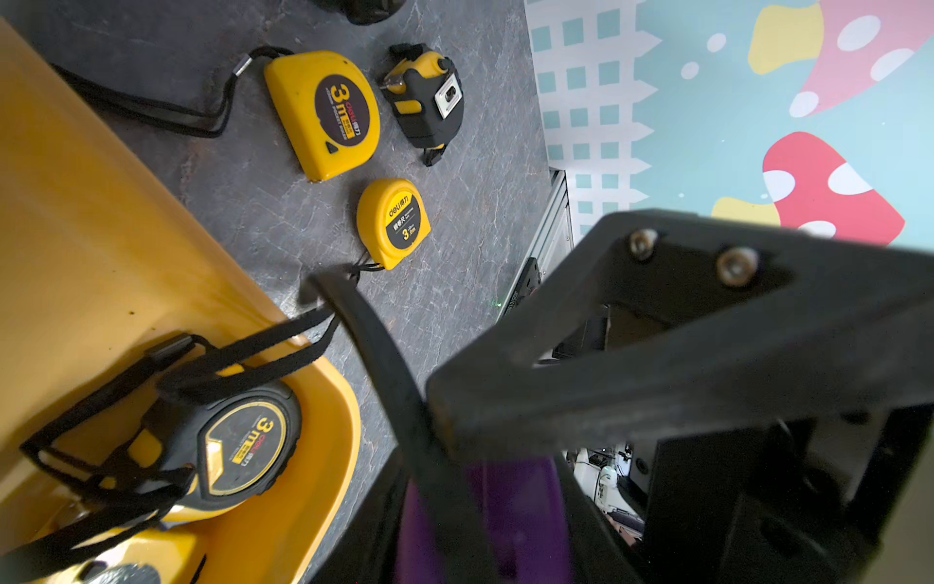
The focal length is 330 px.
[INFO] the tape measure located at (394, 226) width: 56 mm.
